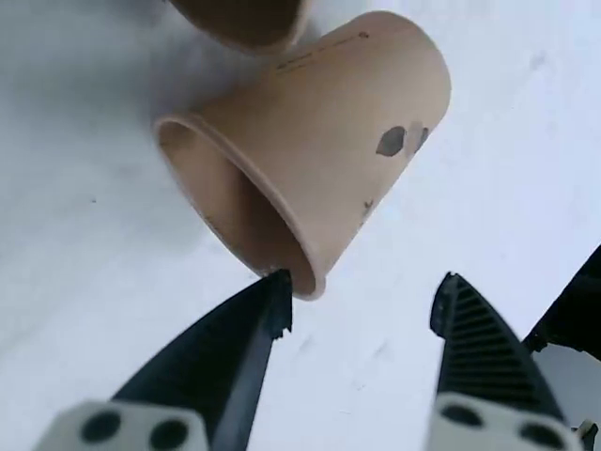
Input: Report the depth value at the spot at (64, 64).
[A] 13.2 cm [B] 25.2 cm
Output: A
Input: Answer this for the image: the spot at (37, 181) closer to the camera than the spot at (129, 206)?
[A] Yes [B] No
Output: A
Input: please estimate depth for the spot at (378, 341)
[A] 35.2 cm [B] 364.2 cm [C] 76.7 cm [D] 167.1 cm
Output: A
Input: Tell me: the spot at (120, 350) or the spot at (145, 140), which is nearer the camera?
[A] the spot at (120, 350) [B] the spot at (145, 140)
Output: B
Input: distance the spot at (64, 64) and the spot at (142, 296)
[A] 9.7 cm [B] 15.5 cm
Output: A
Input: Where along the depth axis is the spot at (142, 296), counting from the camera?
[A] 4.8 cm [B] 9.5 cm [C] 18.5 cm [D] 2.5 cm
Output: C
